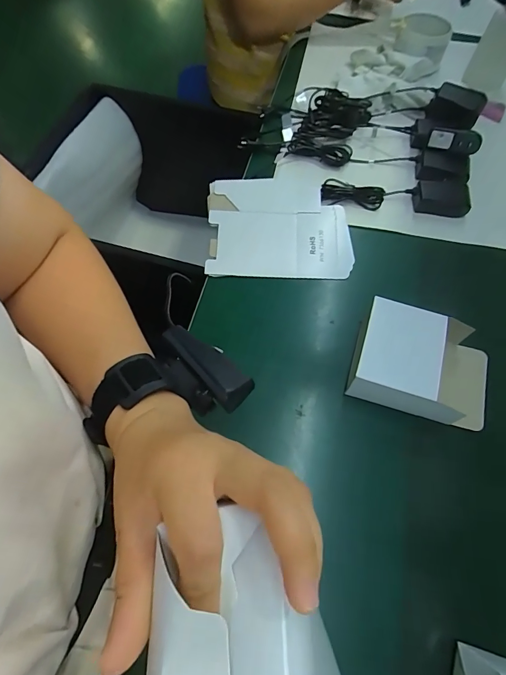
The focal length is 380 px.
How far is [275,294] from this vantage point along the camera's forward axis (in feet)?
1.625

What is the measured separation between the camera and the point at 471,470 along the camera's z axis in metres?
0.424

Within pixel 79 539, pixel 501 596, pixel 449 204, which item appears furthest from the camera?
pixel 449 204

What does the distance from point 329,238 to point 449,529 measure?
38.4 centimetres

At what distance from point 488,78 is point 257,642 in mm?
874

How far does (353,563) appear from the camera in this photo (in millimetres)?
438

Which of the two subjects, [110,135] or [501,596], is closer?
[501,596]

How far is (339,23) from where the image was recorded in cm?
76.3

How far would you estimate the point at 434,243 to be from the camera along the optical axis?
1.721 feet

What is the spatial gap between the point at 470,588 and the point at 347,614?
135 mm

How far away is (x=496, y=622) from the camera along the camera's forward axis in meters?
0.392

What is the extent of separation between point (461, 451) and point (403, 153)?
0.449 metres

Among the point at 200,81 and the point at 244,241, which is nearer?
the point at 244,241

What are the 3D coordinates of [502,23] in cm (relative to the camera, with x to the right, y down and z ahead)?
(39.2, -49.4, 59.8)

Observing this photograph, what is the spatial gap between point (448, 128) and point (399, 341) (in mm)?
364

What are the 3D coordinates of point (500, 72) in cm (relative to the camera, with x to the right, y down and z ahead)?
(42.6, -45.5, 65.5)

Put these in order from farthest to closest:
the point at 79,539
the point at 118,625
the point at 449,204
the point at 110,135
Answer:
the point at 110,135 > the point at 449,204 > the point at 79,539 > the point at 118,625

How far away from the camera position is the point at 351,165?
1.939 feet

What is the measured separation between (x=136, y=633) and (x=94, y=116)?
100.7 cm

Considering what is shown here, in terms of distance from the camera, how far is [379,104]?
628 mm

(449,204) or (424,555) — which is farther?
(449,204)

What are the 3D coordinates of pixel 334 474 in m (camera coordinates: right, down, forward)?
(0.097, 0.164, 0.454)

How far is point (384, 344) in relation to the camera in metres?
0.405
